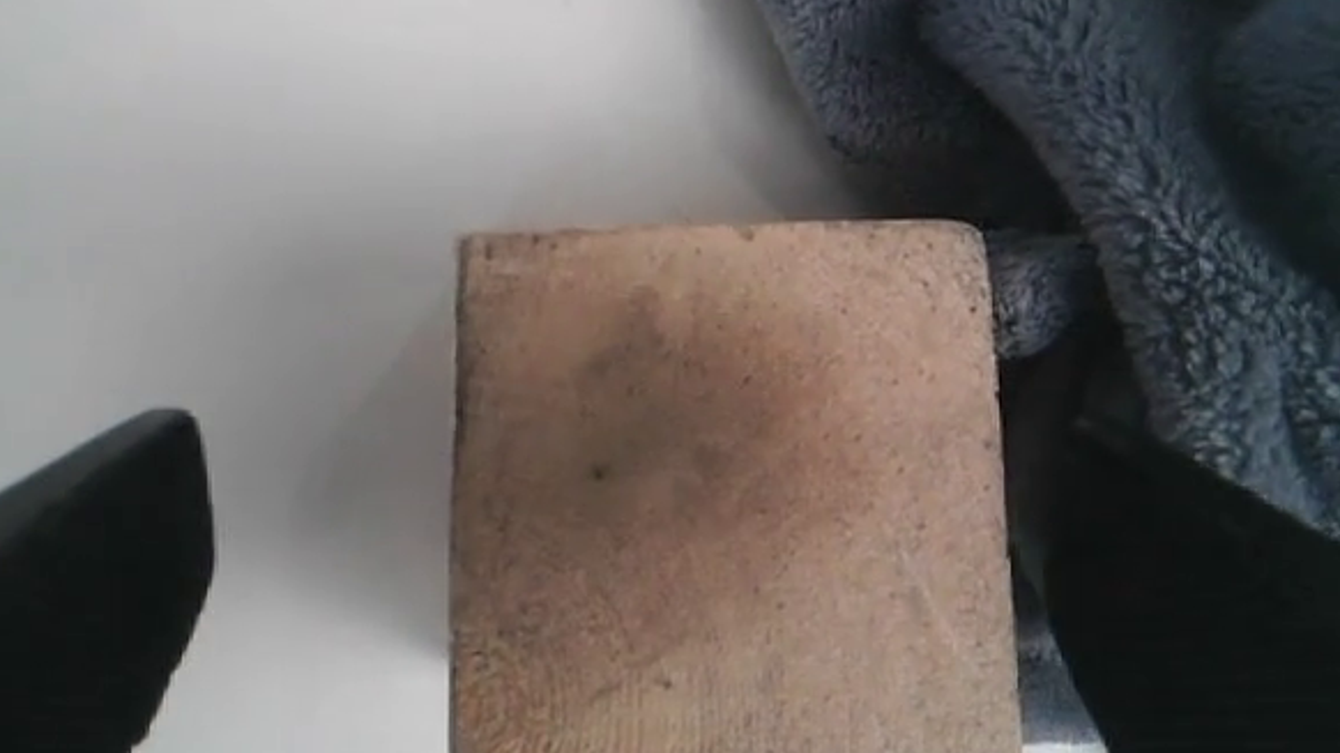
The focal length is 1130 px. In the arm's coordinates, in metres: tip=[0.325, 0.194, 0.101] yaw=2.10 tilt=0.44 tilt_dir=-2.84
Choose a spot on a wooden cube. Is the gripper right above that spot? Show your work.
Wooden cube: at (728, 553)
Going straight down, the gripper lands at: (597, 503)
Error right in the image ≈ 0.018 m
Error up in the image ≈ -0.007 m
Image right, in the arm's axes = (cos(yaw), sin(yaw)) = (cos(2.10), sin(2.10)) = (-0.505, 0.863)
Image up, in the arm's axes = (-sin(yaw), cos(yaw)) = (-0.863, -0.505)
Move = error right × image right + error up × image up = 0.018 × (-0.505, 0.863) + (-0.007) × (-0.863, -0.505) = (-0.003, 0.019) m
New position = tip + move = (0.325, 0.194) + (-0.003, 0.019) = (0.322, 0.213) m
Distance to move = √((-0.003)² + 0.019²) = 0.019 m
Lined up (within 0.02 m)? 0.019 < 0.02, so yes
